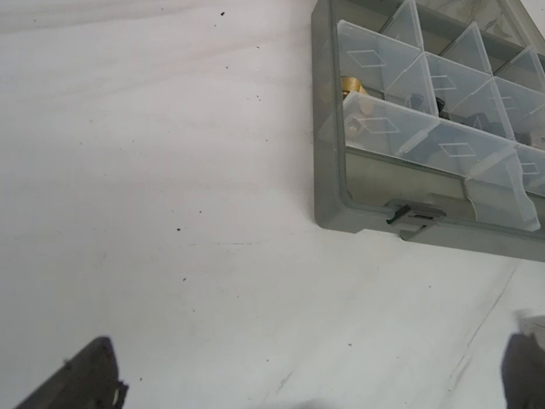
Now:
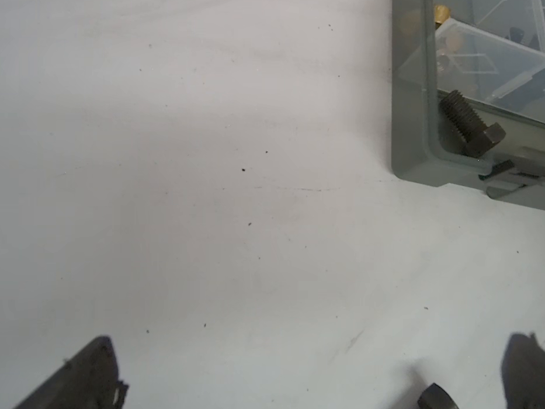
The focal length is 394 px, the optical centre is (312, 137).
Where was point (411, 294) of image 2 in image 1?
[336, 332]
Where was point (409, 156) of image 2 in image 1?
[328, 207]
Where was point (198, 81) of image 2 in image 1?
[136, 151]
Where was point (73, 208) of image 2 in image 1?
[12, 276]
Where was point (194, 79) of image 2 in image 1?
[132, 149]
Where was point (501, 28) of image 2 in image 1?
[404, 94]
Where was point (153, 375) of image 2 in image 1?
out of view
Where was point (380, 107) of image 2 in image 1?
[304, 165]
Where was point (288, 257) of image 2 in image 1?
[221, 307]
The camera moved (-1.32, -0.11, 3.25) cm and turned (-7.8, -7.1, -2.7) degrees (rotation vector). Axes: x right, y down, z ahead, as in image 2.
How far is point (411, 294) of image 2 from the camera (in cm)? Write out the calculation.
In image 1: (336, 332)
Lens distortion: small, but non-square pixels can throw off triangulation
Depth by eye ≈ 20.7 cm
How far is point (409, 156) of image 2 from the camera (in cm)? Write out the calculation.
In image 1: (328, 207)
Lens distortion: small
Without the rotation = (328, 207) rotated by (7.8, 7.1, 2.7) degrees = (375, 155)
Disparity in x = 375 - 409 = -34 px
Pixels from centre = 375 - 312 = 63 px
Depth = (focal length · move right - pixels from centre · move ahead) / disparity = (394 · (-1.32) - 63 · 3.25) / (-34) = (-520.08 - 204.75) / (-34) = -724.83 / (-34) = 21.3 cm
